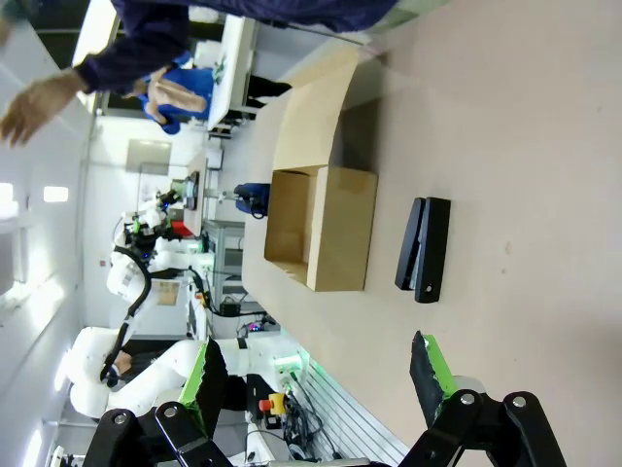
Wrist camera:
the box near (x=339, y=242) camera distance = 50.8 centimeters.
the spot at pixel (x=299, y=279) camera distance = 57.2 centimeters.
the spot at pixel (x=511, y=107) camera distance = 30.5 centimeters.
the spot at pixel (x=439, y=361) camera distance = 11.5 centimeters.
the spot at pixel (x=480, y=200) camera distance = 34.8 centimeters.
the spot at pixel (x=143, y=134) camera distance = 536.7 centimeters.
